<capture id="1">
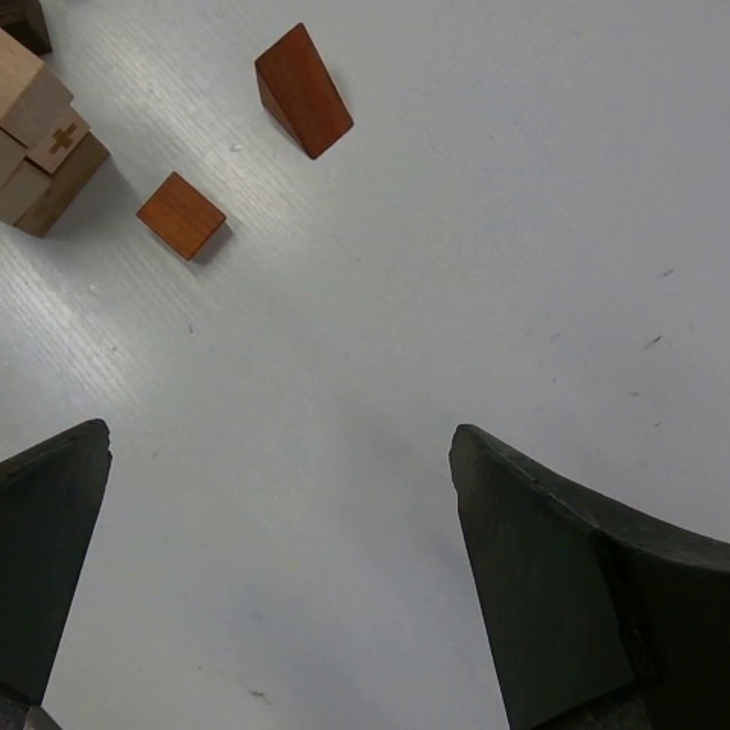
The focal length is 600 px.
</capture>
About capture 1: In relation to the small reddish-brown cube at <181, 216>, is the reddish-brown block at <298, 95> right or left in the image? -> Right.
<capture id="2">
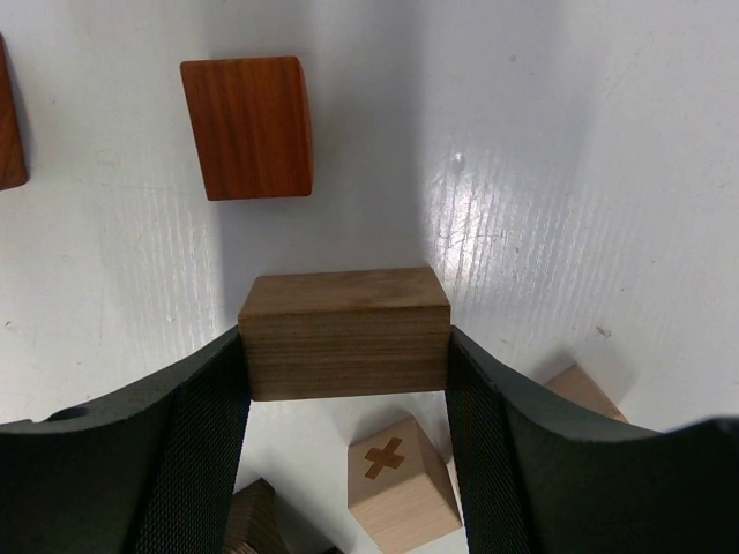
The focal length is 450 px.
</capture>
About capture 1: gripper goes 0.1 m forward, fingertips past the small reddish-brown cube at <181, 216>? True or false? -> False.
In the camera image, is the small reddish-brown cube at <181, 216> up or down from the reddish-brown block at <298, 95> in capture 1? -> Down.
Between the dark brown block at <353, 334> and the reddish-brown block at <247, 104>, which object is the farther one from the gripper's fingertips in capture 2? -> The reddish-brown block.
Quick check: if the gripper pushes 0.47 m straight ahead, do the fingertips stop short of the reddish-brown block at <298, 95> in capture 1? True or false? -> False.
